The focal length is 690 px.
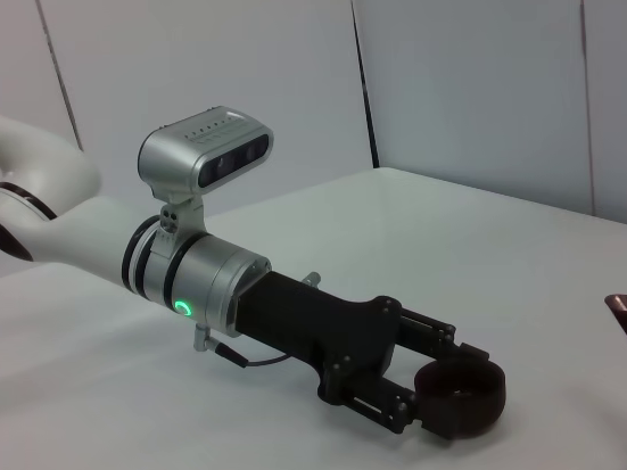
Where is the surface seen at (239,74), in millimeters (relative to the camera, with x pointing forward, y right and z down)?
(909, -97, -211)

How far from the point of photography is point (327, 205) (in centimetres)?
90.0

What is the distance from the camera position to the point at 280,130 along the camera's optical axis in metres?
0.955

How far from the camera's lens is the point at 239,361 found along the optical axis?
514 millimetres

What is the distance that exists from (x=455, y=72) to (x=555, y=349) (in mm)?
441

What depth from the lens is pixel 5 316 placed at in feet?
2.336

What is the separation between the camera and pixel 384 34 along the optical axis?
922 mm

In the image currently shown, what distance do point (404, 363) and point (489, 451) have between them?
11.3 centimetres

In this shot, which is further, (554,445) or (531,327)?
(531,327)

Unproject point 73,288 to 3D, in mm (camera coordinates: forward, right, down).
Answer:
(759, -265, 59)

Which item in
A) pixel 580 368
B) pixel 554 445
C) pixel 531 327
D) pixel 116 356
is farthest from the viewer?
pixel 116 356

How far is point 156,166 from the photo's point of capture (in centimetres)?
41.2

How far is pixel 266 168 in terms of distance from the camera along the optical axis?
96.2 centimetres

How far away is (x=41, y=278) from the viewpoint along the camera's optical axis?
813 millimetres

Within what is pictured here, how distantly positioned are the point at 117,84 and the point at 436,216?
41.8cm

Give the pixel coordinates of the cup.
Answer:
[458,395]

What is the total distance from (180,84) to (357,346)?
0.576 m

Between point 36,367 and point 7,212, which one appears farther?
point 36,367
